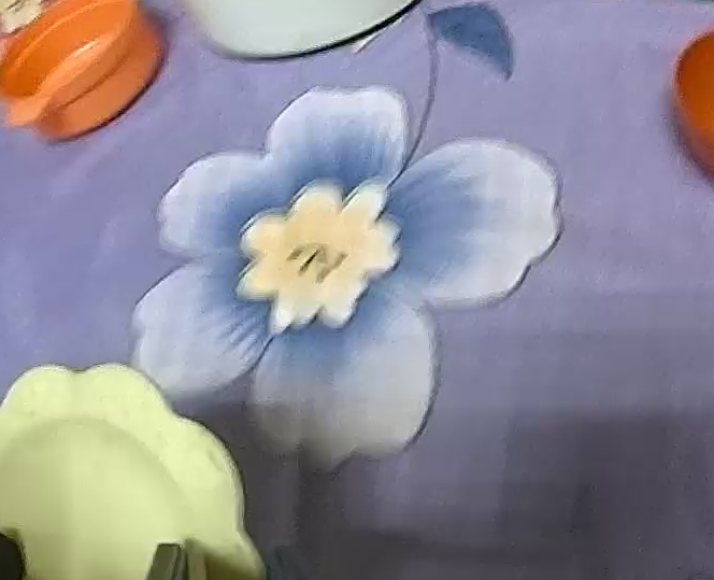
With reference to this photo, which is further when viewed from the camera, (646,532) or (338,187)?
(338,187)

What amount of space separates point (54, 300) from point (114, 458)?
20.0cm

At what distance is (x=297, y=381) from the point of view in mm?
280

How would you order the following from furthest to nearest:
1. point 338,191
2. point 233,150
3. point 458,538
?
1. point 233,150
2. point 338,191
3. point 458,538

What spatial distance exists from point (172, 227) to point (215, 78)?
0.096 meters

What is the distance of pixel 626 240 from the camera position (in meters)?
0.270

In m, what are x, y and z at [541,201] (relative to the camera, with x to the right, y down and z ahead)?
(0.068, -0.033, 0.289)

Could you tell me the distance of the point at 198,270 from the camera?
32.5 cm

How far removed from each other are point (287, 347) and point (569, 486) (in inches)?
4.51

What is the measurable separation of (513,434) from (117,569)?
132 millimetres

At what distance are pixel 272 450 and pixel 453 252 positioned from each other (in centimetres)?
9.6

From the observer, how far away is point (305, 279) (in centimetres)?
30.4

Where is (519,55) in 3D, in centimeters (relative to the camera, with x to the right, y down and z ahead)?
(7.3, -10.2, 33.3)

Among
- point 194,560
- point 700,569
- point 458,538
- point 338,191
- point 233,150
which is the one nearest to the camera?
point 194,560

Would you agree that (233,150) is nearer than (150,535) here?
No

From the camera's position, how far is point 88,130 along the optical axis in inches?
15.70

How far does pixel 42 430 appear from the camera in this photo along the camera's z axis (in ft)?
0.558

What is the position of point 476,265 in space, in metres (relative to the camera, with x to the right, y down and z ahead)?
(0.043, -0.009, 0.283)

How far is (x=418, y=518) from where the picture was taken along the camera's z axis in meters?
0.238

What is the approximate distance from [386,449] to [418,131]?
139 millimetres

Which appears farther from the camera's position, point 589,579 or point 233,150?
point 233,150

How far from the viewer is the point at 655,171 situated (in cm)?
28.1

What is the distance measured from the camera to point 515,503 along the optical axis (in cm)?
23.2
